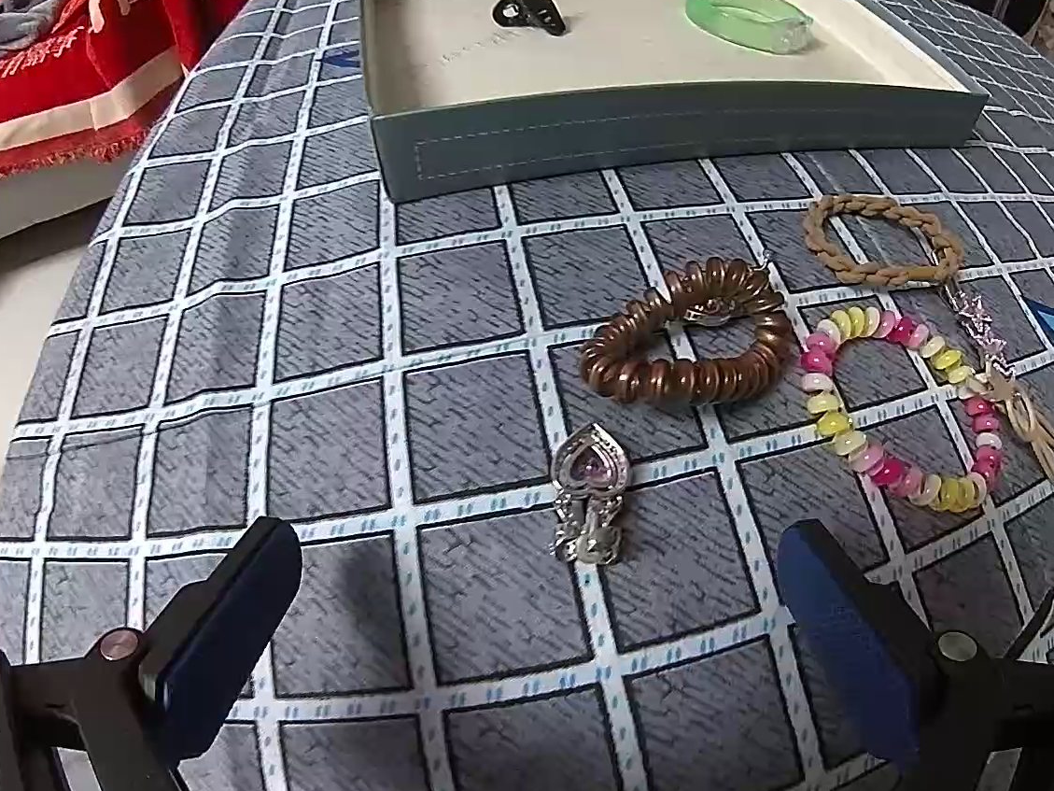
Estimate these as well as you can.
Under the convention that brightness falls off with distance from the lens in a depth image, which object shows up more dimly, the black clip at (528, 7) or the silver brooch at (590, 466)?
the black clip
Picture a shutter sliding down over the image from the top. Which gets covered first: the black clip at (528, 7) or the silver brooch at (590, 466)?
the black clip
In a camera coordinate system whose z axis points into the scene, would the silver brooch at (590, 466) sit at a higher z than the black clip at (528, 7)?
no
